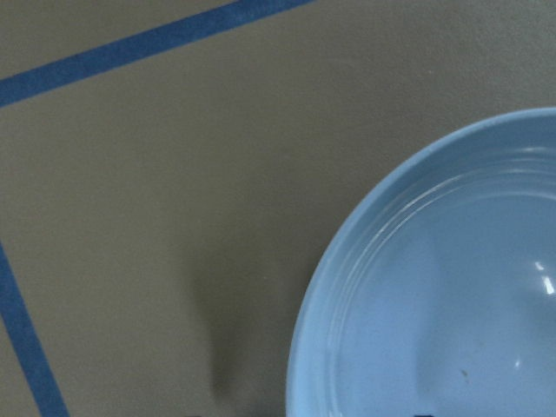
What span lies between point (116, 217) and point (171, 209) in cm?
2.2

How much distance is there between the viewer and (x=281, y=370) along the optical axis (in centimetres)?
16.9

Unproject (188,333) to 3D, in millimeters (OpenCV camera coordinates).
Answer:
(-37, 50, 165)

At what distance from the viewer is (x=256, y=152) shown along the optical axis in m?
0.167

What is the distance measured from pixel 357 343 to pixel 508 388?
0.069 metres

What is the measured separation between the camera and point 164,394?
165 mm

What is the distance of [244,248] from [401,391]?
8.7 cm

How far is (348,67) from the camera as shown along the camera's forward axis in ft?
0.556

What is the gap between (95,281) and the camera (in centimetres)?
16.2

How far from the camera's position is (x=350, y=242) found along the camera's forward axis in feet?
0.539

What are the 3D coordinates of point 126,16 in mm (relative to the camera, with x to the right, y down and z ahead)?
(-61, -78, 161)

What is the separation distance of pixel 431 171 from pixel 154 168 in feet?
0.369

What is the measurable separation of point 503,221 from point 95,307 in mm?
172

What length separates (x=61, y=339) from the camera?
0.161 meters

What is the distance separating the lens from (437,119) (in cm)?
17.3

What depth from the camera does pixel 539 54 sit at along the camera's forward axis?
0.578ft

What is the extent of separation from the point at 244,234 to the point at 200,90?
62mm

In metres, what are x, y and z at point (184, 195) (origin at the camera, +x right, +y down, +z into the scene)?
(-0.038, -0.006, 0.165)
